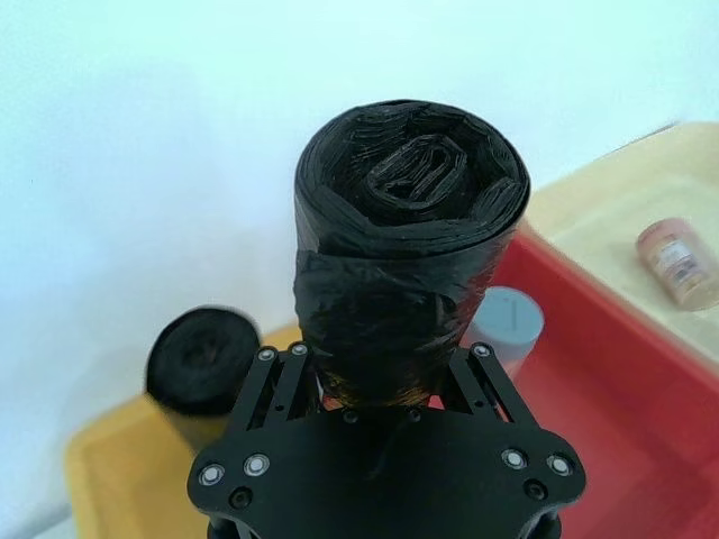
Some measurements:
Measure how far the spot at pixel [93, 219] and the spot at pixel [103, 163] are from each other. [centimeters] Round it. Format: JSON
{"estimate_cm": 3}
Depth reading at the spot at pixel [103, 163] (centimeters)? Round it. Format: JSON
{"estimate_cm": 18}
Identify the one closer to the camera: the spot at pixel [526, 243] or the spot at pixel [466, 398]. Format: JSON
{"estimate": "spot at pixel [466, 398]"}
